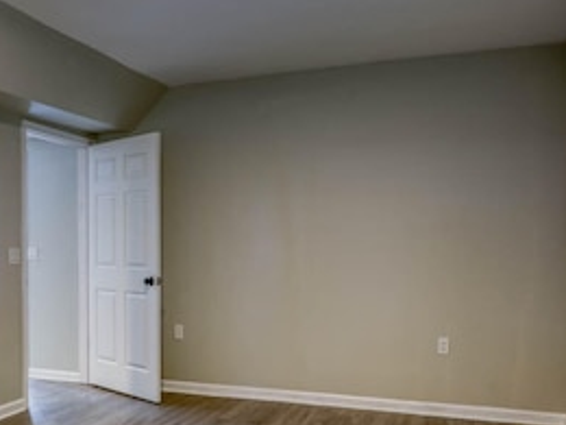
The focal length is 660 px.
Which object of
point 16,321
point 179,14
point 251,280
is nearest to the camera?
point 179,14

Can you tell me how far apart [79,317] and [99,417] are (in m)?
1.18

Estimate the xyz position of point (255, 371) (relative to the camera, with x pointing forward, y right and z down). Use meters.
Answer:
(5.04, -0.23, 1.23)

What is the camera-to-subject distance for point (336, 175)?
492 cm

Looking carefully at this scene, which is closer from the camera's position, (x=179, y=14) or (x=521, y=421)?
(x=179, y=14)

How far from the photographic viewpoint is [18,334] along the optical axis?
431cm

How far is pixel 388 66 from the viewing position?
4859mm

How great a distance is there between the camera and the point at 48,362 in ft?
17.7

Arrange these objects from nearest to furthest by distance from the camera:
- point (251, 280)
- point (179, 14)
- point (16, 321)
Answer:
point (179, 14) → point (16, 321) → point (251, 280)

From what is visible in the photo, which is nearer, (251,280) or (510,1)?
(510,1)

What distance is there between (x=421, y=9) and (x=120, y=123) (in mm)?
2357

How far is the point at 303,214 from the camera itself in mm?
4973

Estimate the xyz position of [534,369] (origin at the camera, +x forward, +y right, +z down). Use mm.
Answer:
(4558, 1583, 1032)

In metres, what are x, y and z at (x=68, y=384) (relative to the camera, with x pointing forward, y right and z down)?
(5.17, -1.79, 1.44)

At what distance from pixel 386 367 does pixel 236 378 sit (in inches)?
44.9

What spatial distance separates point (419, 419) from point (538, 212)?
1556mm

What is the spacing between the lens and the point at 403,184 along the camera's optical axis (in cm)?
481

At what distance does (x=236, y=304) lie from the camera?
5.10 m

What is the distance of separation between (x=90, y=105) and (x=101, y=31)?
755 millimetres

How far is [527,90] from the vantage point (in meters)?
4.63

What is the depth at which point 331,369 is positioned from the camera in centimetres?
486

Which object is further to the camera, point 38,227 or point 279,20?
point 38,227

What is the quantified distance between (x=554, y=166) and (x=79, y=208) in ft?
11.3
